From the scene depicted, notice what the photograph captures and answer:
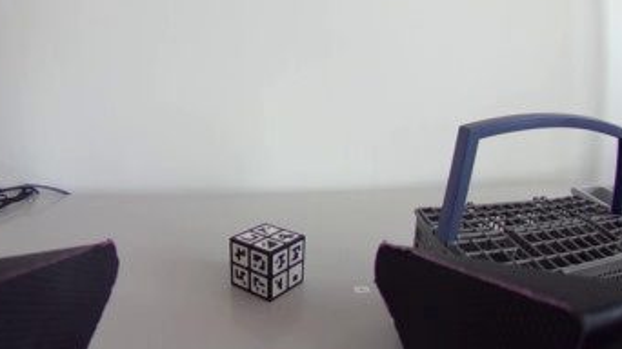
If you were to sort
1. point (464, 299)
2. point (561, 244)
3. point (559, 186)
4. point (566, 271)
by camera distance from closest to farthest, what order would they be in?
point (464, 299)
point (566, 271)
point (561, 244)
point (559, 186)

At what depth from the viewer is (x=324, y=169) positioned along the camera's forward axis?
0.833m

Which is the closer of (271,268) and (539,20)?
(271,268)

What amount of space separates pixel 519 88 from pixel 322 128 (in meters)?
0.488

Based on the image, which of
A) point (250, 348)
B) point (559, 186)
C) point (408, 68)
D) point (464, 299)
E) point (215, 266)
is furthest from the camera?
point (559, 186)

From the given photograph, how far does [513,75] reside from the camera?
2.823 feet

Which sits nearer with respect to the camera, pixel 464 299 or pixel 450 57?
pixel 464 299

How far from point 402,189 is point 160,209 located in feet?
1.579

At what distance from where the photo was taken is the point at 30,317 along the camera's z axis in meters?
0.058

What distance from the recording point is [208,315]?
0.397m

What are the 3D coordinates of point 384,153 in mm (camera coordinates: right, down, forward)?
(154, -42, 848)

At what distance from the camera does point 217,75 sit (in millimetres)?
747

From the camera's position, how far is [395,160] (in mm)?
856

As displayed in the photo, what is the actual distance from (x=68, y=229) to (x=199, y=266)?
0.252 metres

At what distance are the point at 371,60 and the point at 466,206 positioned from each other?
0.489 meters

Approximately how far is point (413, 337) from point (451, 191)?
0.219 m

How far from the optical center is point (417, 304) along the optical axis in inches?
3.51

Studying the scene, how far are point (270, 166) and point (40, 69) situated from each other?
20.09 inches

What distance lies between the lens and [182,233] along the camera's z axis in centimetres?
59.4

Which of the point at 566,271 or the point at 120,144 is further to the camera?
the point at 120,144

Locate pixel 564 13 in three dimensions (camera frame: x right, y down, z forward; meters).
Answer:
(0.663, -0.387, 0.849)

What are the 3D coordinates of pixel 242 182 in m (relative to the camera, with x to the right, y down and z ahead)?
(-0.135, 0.017, 0.811)

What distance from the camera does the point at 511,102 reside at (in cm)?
87.7
